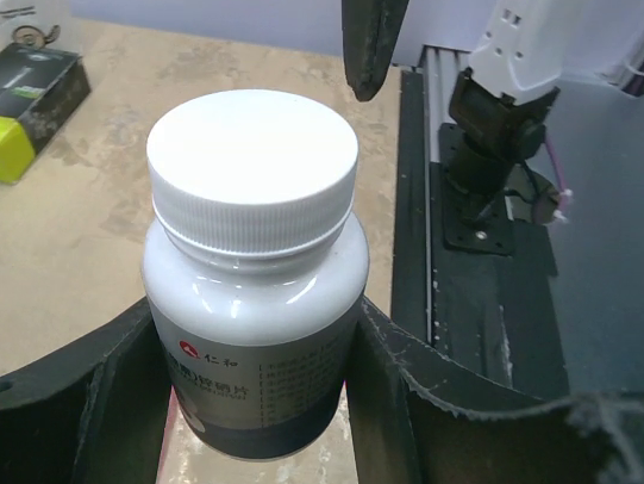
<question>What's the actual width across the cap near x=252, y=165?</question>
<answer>roughly 3.5 cm</answer>
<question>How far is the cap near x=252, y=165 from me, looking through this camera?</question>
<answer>roughly 7.9 cm</answer>
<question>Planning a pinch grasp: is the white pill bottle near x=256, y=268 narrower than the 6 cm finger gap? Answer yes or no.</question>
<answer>yes</answer>
